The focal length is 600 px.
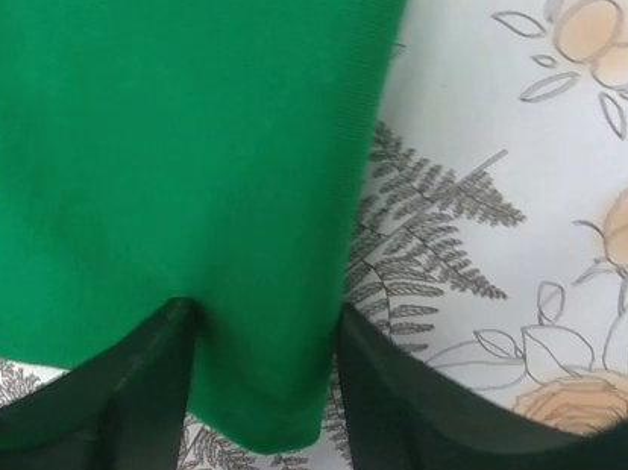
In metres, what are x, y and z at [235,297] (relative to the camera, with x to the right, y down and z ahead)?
(-0.019, 0.016, 0.146)

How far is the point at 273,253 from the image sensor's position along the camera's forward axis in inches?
5.51

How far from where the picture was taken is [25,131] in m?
0.139

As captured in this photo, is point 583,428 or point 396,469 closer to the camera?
point 396,469

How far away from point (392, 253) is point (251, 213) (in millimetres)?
35

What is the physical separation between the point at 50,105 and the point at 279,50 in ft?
0.188

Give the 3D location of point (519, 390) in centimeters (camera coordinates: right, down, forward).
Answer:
(5.1, 3.9, 15.1)

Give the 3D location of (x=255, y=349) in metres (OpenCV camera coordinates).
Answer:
(-0.015, 0.029, 0.148)

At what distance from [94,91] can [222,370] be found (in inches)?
3.02

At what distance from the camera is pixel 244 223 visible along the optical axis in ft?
0.458

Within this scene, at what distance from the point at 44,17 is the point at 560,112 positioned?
11.5 centimetres

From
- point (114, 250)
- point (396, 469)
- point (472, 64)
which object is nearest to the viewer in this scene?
point (396, 469)

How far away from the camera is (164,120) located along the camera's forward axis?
0.444 ft

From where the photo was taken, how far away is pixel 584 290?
0.140 metres

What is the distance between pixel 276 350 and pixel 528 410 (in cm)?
6.5

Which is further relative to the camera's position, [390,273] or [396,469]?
[390,273]

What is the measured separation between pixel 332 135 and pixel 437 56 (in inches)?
1.10

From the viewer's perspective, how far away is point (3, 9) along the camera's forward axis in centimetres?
13.0

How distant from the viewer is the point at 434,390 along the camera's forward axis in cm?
9.1

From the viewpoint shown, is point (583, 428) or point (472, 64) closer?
point (472, 64)

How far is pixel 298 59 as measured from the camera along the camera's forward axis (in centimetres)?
12.4

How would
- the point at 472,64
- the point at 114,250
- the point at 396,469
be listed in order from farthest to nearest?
the point at 114,250
the point at 472,64
the point at 396,469

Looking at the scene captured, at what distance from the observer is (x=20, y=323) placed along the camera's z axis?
0.519 ft
